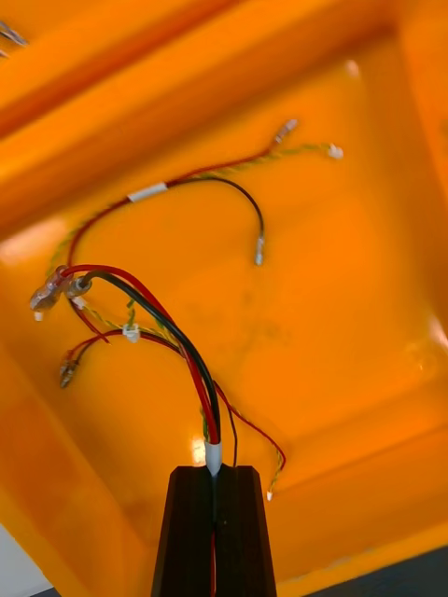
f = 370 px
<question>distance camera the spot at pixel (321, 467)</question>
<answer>28.1 centimeters</answer>
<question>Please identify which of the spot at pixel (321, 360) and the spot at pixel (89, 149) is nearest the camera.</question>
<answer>the spot at pixel (89, 149)</answer>
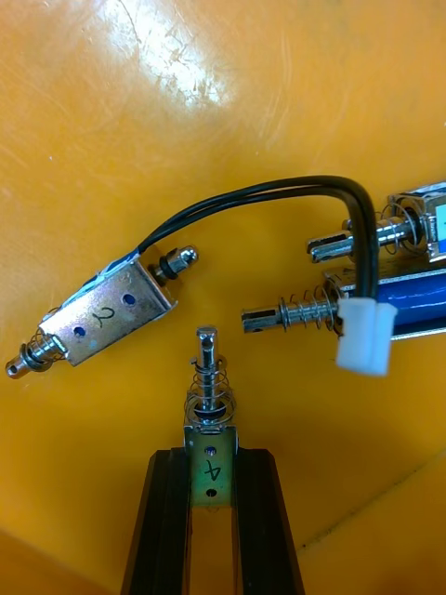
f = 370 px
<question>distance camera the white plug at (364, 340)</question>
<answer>4.2 centimeters</answer>
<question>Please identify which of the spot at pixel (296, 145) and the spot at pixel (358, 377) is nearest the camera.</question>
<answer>the spot at pixel (296, 145)</answer>
